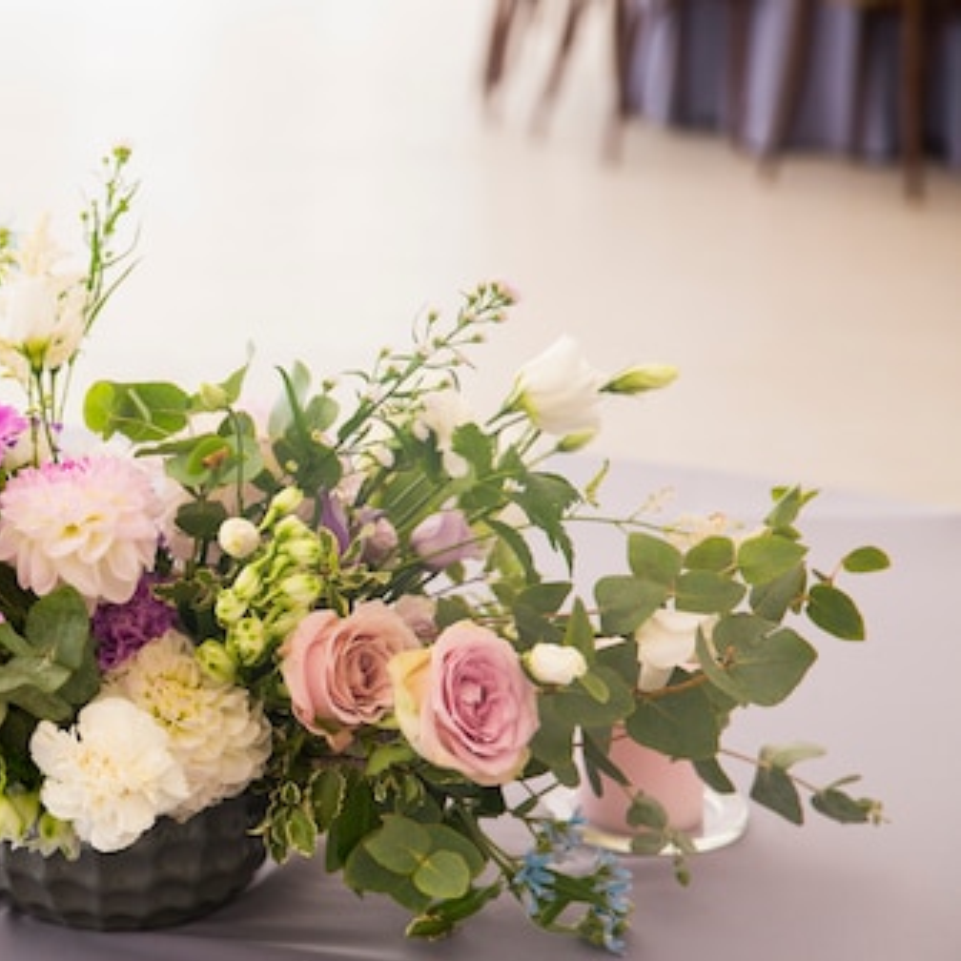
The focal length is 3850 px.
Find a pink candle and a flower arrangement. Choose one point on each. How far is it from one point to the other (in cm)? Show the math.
Pink candle: pixel (647, 782), depth ≈ 195.5 cm
Flower arrangement: pixel (141, 584), depth ≈ 182.0 cm
Gap in the image plane ≈ 27.8 cm
Depth gap = 195.5 - 182.0 = 13.5 cm
Total distance = √(gap in the image plane² + depth gap²) = √(27.8² + 13.5²) = 30.9 cm
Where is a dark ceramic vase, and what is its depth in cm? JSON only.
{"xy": [130, 873], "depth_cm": 184.7}
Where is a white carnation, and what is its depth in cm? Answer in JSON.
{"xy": [198, 719], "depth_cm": 177.2}
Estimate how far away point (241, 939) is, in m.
1.86
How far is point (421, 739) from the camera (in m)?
1.73
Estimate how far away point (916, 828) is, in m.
1.98
